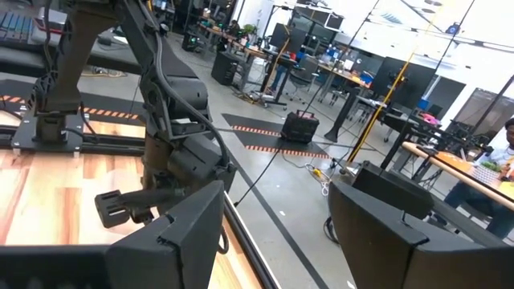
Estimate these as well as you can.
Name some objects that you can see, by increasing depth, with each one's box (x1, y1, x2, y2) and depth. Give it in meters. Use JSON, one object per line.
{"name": "wooden desk", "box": [0, 121, 263, 289], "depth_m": 0.493}
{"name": "wooden desk", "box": [402, 142, 514, 210], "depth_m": 2.127}
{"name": "black computer monitor", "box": [370, 57, 434, 109], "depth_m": 2.623}
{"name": "black computer monitor", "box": [270, 23, 307, 53], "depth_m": 4.477}
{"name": "wooden desk", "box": [227, 38, 268, 59], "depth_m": 4.764}
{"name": "wooden desk", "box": [319, 64, 370, 88], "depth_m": 4.930}
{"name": "potted plant", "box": [243, 24, 258, 43], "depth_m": 4.962}
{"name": "black computer monitor", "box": [326, 14, 344, 31], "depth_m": 5.018}
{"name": "black computer monitor", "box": [310, 10, 330, 25], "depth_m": 5.024}
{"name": "black office chair", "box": [288, 55, 319, 104], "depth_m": 5.179}

